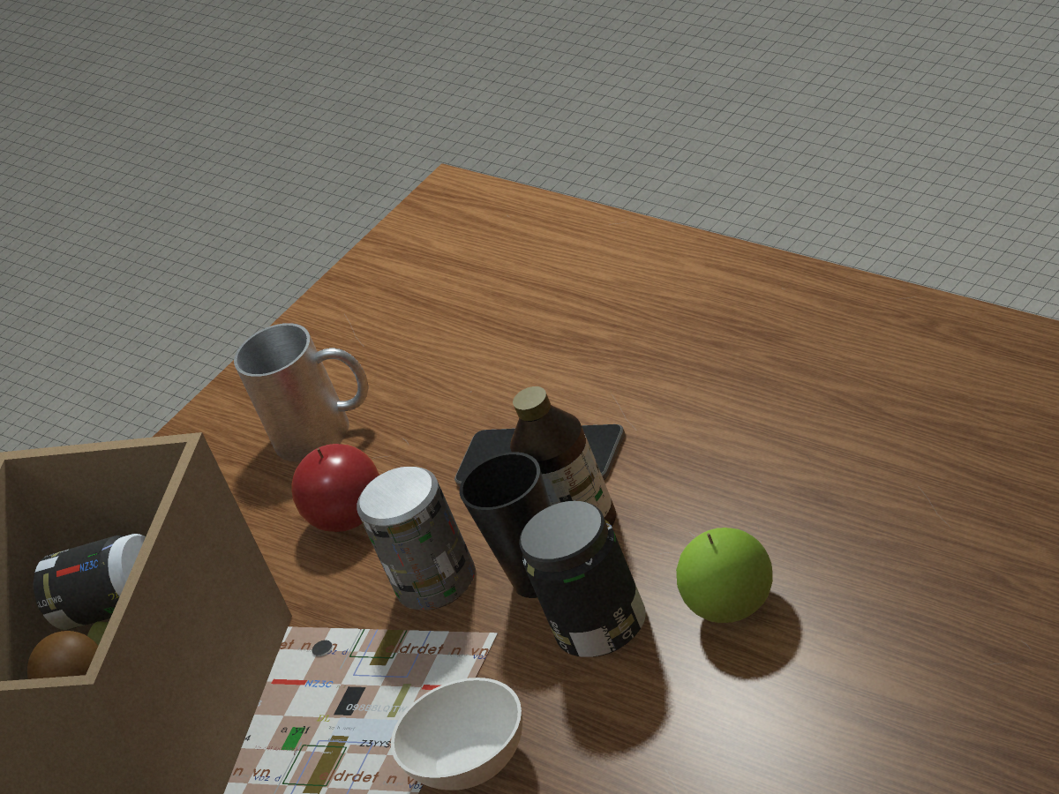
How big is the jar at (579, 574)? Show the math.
Real size ~ 13.2 cm
Opposite edges: (550, 506), (612, 651)
Apparent size = sqrt((612 - 550)**2 + (651 - 506)**2) = 158 px
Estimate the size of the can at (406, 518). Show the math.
Real size ~ 12.6 cm
Opposite edges: (386, 472), (445, 604)
Apparent size = sqrt((445 - 386)**2 + (604 - 472)**2) = 145 px
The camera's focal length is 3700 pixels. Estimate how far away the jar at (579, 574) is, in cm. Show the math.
Distance from the camera = focal length * real size / apparent size = 3700 * 13.2 / 158 = 309.1 cm
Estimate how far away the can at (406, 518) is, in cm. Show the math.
Distance from the camera = focal length * real size / apparent size = 3700 * 12.6 / 145 = 321.5 cm
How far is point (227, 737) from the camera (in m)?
3.14
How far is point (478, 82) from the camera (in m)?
5.41
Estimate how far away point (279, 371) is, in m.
3.39
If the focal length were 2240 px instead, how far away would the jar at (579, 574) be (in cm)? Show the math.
Distance from the camera = focal length * real size / apparent size = 2240 * 13.2 / 158 = 187.1 cm
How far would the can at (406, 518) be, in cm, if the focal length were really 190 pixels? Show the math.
Distance from the camera = focal length * real size / apparent size = 190 * 12.6 / 145 = 16.5 cm
